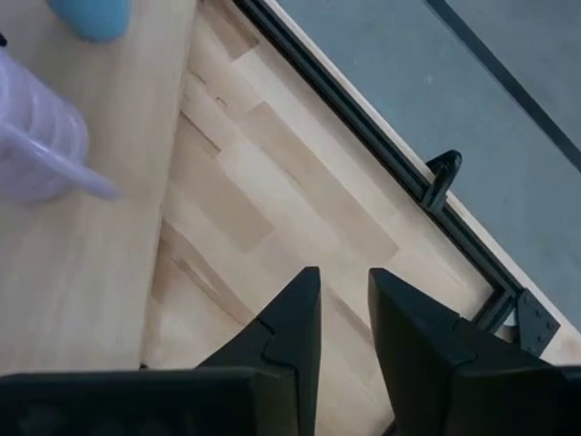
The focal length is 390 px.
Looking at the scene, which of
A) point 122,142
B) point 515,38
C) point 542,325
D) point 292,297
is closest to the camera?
point 292,297

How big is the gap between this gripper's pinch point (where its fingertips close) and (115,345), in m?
0.28

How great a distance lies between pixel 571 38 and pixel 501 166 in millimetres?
788

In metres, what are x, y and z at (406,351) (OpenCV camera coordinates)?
(0.024, 0.027, 0.079)

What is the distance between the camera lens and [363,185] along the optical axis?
1.436ft

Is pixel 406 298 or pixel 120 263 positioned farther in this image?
pixel 120 263

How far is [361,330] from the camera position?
1.341ft

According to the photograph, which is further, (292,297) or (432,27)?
(432,27)

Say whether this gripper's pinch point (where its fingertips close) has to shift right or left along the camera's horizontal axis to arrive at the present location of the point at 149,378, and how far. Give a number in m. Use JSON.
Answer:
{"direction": "left", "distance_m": 0.030}

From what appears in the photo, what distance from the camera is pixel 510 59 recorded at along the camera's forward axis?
62.37 inches

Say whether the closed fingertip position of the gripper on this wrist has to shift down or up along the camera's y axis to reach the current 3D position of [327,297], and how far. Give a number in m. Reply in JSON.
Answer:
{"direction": "down", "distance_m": 0.064}

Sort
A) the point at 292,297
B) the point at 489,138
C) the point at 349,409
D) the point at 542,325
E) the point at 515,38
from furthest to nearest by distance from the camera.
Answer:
the point at 515,38 → the point at 489,138 → the point at 542,325 → the point at 349,409 → the point at 292,297

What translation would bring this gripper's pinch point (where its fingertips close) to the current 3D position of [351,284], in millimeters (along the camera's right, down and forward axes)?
(47, 52, 307)

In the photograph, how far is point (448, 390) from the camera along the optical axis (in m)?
0.06

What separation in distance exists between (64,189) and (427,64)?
4.844 ft

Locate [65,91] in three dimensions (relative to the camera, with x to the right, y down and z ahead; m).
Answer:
(-0.196, -0.111, 0.356)

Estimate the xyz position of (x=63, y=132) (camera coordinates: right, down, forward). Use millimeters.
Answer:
(-153, -58, 276)

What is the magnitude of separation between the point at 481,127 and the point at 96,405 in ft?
5.52

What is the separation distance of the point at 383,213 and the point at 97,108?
29.9 centimetres

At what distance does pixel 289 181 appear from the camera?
42.3 cm

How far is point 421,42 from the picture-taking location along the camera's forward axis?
4.938 feet

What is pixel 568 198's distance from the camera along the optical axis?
1513 millimetres

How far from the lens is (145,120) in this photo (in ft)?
1.19

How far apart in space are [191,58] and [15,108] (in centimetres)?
22.3

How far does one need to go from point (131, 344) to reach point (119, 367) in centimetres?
1.9

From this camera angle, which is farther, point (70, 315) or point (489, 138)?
point (489, 138)

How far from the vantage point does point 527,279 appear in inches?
17.44
